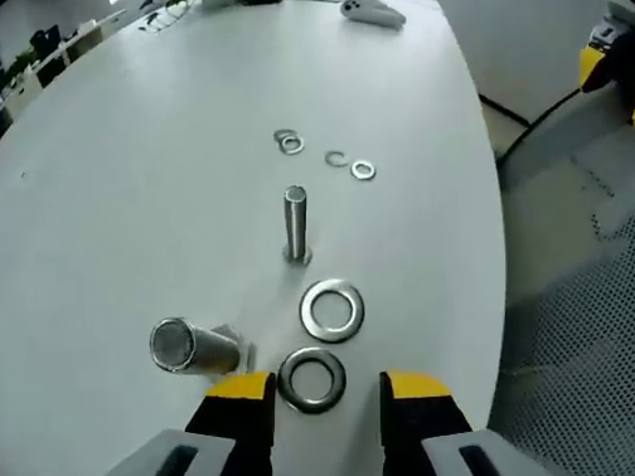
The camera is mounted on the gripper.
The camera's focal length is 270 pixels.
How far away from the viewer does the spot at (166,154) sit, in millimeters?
~203 mm
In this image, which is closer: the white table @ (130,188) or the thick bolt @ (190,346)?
the thick bolt
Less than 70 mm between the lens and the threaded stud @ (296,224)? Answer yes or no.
no
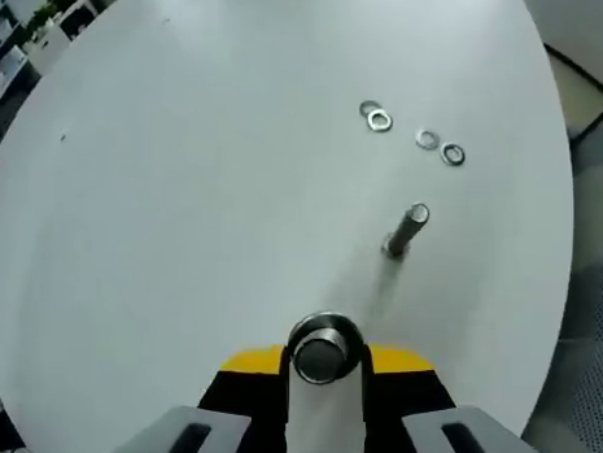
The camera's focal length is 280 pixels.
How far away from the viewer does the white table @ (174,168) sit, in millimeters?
~211 mm
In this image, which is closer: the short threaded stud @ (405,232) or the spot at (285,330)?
the short threaded stud @ (405,232)
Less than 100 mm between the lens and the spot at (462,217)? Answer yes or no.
no
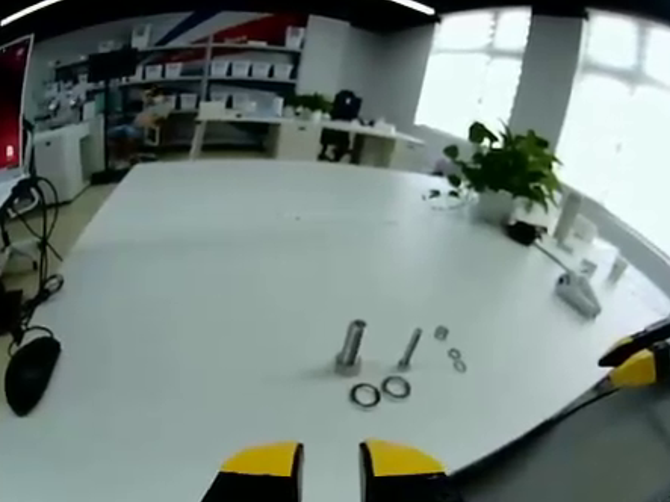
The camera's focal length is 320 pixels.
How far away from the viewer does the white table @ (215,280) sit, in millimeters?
~466 mm
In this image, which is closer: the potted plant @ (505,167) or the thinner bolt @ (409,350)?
the thinner bolt
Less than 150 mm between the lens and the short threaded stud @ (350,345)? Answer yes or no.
no
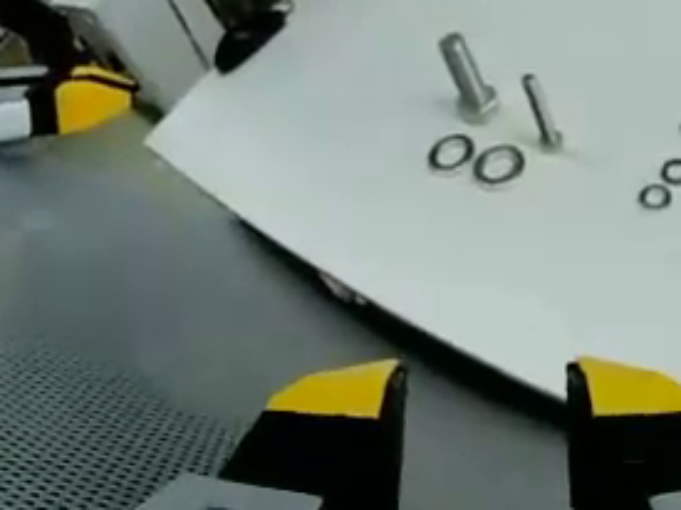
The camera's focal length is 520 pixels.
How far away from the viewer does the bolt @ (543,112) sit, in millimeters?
~298 mm
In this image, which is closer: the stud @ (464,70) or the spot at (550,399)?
the spot at (550,399)
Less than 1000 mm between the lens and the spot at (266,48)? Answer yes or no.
yes
